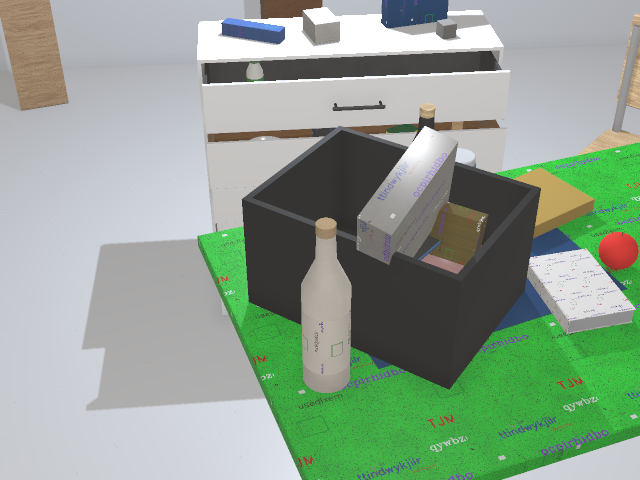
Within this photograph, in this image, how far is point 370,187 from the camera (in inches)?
67.16

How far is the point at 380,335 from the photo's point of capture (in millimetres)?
1462

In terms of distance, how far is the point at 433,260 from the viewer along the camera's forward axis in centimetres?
162.9

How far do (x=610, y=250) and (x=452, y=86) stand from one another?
982 millimetres

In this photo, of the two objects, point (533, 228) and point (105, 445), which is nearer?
point (533, 228)

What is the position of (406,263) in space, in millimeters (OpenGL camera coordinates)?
(129, -35, -1349)

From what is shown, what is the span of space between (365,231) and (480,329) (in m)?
0.288

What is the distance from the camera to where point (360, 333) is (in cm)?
148.7

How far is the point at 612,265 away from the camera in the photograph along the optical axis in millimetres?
1661

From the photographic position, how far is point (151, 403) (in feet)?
8.495

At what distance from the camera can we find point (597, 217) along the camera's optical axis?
1827 mm

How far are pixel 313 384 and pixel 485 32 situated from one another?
1604mm

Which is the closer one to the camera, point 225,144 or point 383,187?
point 383,187

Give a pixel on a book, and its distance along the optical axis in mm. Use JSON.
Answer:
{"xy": [578, 291], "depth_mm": 1586}

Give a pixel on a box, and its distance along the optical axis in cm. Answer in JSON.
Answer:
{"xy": [408, 198], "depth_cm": 133.2}

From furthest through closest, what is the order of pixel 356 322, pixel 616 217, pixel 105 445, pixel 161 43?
1. pixel 161 43
2. pixel 105 445
3. pixel 616 217
4. pixel 356 322

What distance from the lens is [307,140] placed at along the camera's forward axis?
252.9cm

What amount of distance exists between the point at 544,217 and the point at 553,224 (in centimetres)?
2.6

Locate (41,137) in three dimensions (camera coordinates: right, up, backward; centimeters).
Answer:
(-119.3, 43.9, -386.1)
